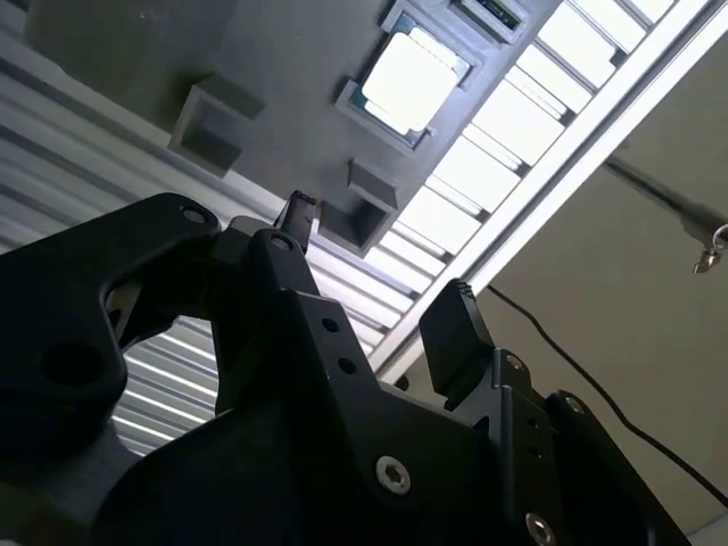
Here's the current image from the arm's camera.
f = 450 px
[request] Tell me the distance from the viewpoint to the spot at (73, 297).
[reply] 67 millimetres.
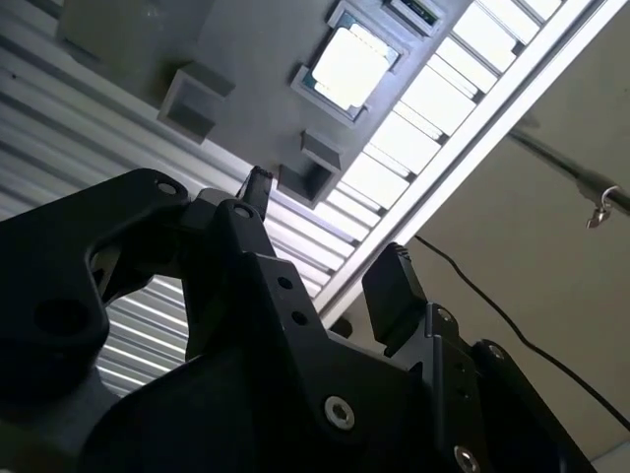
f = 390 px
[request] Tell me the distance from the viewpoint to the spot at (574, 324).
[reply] 1554 millimetres.
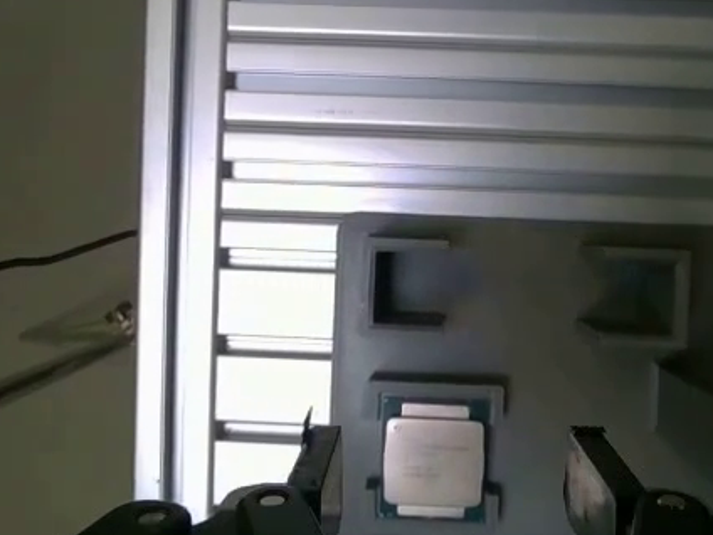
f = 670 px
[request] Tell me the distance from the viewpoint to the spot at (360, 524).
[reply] 298 millimetres.
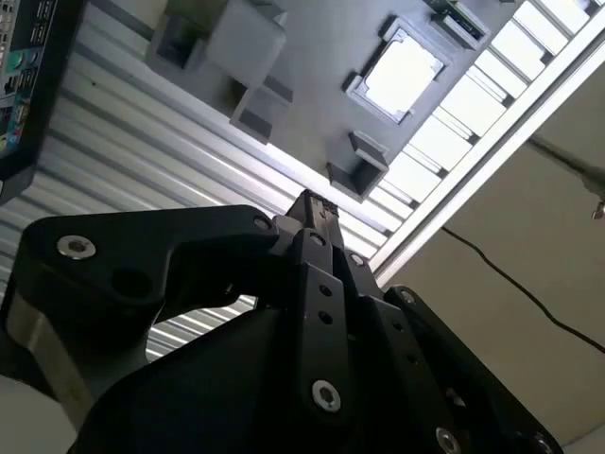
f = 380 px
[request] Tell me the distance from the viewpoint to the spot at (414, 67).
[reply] 282 millimetres.
